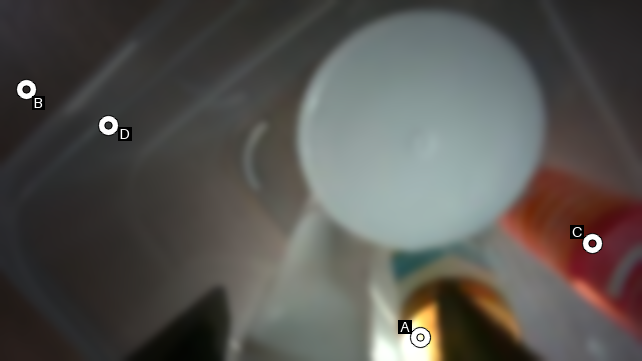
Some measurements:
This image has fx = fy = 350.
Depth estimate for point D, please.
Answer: 168 mm
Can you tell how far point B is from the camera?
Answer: 166 mm
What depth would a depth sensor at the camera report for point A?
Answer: 119 mm
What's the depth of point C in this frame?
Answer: 81 mm
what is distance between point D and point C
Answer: 191 mm
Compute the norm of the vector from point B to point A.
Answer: 206 mm
